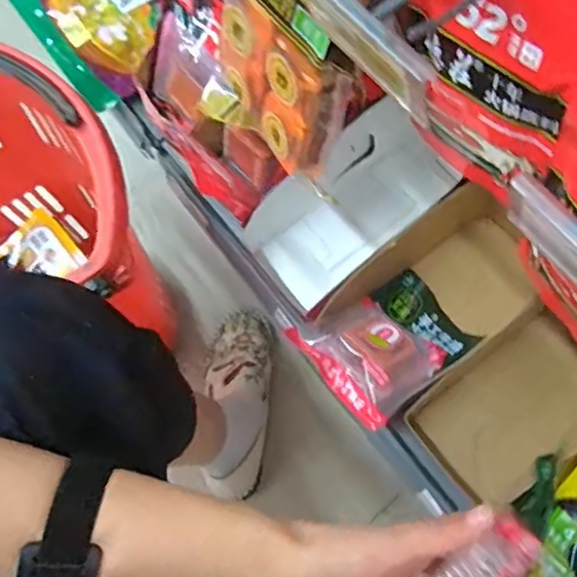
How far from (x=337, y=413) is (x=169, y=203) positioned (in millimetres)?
397

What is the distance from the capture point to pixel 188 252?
3.012 ft

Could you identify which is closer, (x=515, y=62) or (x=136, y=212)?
(x=515, y=62)

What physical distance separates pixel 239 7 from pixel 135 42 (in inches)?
12.15

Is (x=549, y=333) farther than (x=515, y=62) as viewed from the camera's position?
Yes

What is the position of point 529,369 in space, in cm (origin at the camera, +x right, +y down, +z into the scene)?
(25.1, 8.3, 58.4)

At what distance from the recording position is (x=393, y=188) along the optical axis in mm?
681

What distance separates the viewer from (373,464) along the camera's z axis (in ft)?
2.387

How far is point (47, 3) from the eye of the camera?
77.3 cm

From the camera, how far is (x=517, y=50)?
0.366 metres

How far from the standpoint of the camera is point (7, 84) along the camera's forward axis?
2.069 feet

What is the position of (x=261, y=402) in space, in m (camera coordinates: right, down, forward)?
(-0.027, 0.137, 0.726)

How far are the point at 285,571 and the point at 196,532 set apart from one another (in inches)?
2.01

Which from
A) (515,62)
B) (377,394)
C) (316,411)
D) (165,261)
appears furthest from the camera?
(165,261)

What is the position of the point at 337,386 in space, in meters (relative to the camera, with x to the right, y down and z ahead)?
(0.048, 0.089, 0.542)

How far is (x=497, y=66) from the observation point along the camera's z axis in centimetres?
38.2

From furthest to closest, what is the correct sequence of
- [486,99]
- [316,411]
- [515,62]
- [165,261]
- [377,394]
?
[165,261] > [316,411] > [377,394] > [486,99] > [515,62]

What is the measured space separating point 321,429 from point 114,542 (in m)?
0.450

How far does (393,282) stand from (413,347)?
100mm

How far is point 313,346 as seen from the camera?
566 millimetres

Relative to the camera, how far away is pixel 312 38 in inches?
16.71

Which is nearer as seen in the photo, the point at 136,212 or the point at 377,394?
the point at 377,394

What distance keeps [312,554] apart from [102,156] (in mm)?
376
